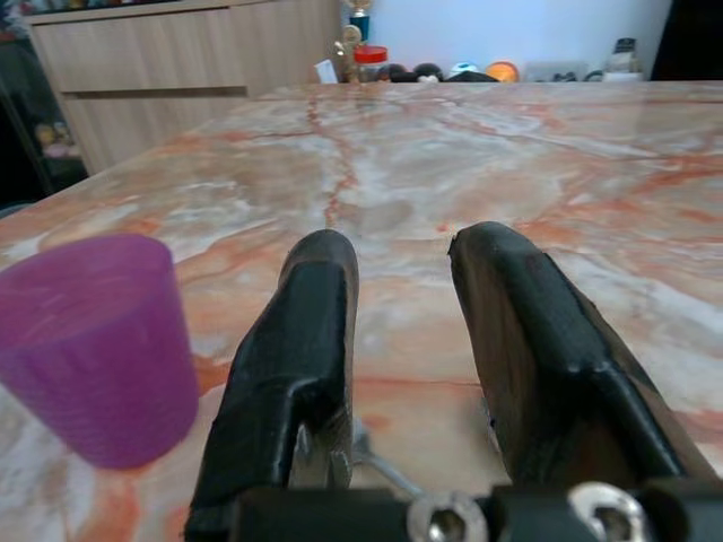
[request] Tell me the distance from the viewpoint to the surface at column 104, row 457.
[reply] About 17.8 cm.
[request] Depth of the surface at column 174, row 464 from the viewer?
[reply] 19.8 cm, roughly.
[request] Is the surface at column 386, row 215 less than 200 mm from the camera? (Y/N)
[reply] N
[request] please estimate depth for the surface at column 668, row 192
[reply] Estimated at 39.8 cm.
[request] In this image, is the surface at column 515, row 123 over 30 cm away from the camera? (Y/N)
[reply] Y
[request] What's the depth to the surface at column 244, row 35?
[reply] Looks like 95.0 cm.
